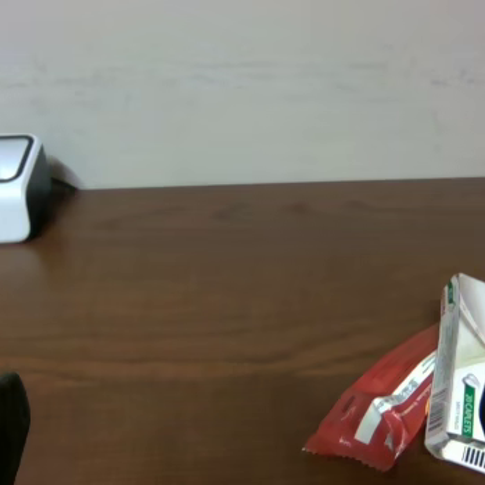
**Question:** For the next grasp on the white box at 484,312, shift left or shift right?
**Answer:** For the white box at 484,312, it's right.

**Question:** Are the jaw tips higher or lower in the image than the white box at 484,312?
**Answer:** In the image, the jaw tips appear lower than the white box at 484,312.

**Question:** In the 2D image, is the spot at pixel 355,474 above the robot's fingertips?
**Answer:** No.

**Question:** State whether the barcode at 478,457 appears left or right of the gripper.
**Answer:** The barcode at 478,457? right.

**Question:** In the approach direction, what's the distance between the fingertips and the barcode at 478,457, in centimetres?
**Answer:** The barcode at 478,457 is 10.7 centimetres ahead.

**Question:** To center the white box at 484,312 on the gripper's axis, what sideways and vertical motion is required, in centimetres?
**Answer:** The gripper should go 15.9 centimetres to the right and 9.5 centimetres down.

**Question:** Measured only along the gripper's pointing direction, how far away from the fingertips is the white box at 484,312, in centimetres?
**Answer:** About 18.7 centimetres along the axis.

